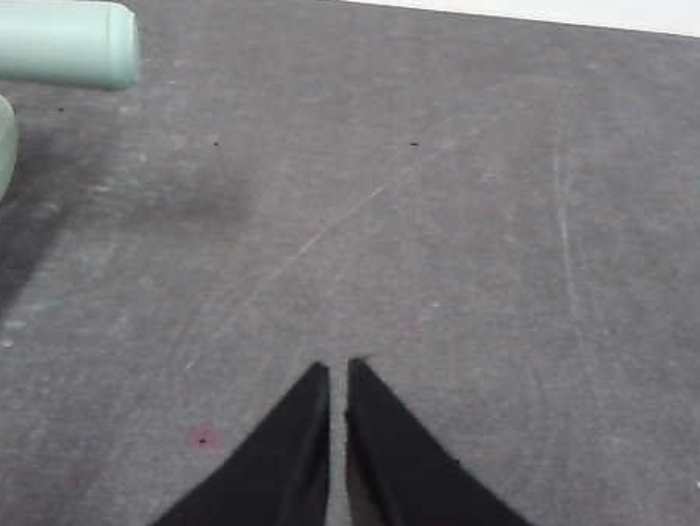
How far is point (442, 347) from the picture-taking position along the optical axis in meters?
0.306

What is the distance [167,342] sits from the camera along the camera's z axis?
0.288m

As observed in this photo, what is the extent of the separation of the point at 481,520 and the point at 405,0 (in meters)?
0.672

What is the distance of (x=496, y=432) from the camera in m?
0.273

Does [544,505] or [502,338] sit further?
[502,338]

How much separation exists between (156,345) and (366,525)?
0.655 ft

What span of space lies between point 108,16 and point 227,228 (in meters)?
0.135

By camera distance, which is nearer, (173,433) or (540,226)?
(173,433)

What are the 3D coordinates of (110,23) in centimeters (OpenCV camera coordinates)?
(-8.4, -8.4, 24.0)

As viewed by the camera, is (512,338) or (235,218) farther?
(235,218)

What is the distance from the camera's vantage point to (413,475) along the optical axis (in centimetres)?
8.5

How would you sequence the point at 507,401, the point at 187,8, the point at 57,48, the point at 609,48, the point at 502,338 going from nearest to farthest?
the point at 57,48
the point at 507,401
the point at 502,338
the point at 187,8
the point at 609,48

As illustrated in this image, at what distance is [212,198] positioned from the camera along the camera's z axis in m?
0.375

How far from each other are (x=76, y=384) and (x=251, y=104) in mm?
259

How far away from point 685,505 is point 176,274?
22.4cm

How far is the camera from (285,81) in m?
0.507

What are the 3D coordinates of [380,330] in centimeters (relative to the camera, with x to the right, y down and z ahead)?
(1.4, 3.0, 31.0)

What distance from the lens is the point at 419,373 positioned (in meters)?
0.292

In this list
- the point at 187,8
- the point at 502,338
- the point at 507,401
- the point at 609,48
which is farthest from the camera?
the point at 609,48

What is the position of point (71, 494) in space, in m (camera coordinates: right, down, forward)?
(-0.090, 0.075, 0.231)

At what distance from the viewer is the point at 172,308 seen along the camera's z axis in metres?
0.304

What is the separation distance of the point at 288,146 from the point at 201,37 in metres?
0.186

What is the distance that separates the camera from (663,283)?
362 mm
